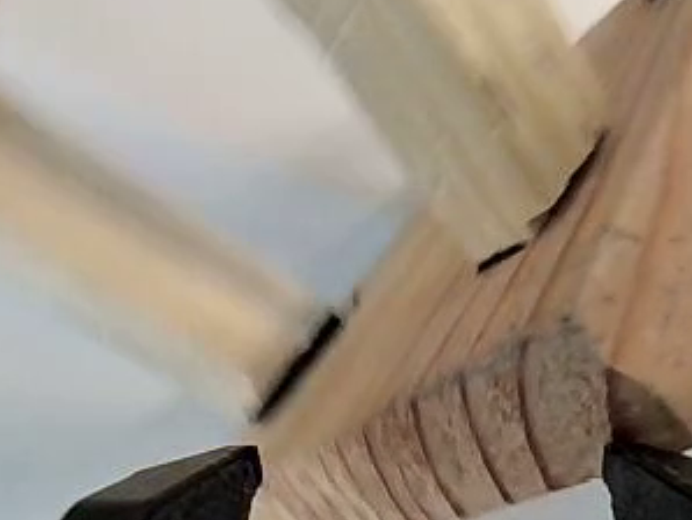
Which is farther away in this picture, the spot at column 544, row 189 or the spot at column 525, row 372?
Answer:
the spot at column 544, row 189
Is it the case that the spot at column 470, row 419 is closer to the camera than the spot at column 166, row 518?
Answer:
no
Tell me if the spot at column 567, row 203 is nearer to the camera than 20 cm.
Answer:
yes
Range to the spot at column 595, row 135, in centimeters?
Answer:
12.9 cm
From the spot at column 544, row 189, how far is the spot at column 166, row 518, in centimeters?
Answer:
8.1 cm
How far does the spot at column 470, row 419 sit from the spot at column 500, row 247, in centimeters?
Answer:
3.4 cm
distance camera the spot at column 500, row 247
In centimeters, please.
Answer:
12.2 cm
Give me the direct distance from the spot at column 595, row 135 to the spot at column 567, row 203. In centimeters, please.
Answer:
1.9 cm
